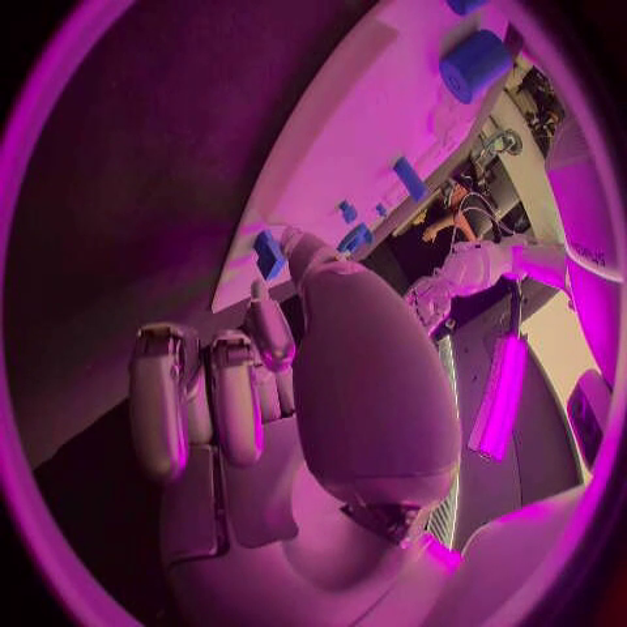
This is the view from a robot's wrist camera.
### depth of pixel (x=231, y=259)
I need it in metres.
0.126 m.

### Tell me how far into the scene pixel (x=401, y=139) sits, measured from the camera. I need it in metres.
0.102 m.

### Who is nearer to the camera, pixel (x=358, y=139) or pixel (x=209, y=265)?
Pixel (x=358, y=139).

